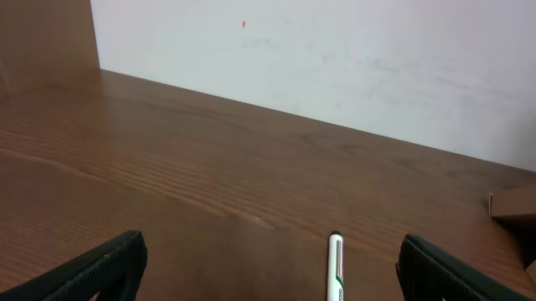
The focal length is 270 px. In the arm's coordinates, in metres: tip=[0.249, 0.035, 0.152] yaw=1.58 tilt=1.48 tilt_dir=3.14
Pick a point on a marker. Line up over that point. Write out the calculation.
Marker: at (333, 277)
Spot straight below the gripper: below the picture
Gap right in the picture ≈ 0.090 m
Gap up in the picture ≈ 0.099 m
Picture right, in the arm's axes = (cos(yaw), sin(yaw)) = (cos(1.58), sin(1.58)) = (-0.009, 1.000)
Picture up, in the arm's axes = (-sin(yaw), cos(yaw)) = (-1.000, -0.009)
Move = gap right * picture right + gap up * picture up = 0.090 * (-0.009, 1.000) + 0.099 * (-1.000, -0.009) = (-0.100, 0.089) m
Goal = tip + move = (0.249, 0.035) + (-0.100, 0.089) = (0.149, 0.124) m
Length of the move = sqrt((-0.100)^2 + 0.089^2) = 0.134 m
Lined up already (within 0.02 m)? 0.134 >= 0.02, so no
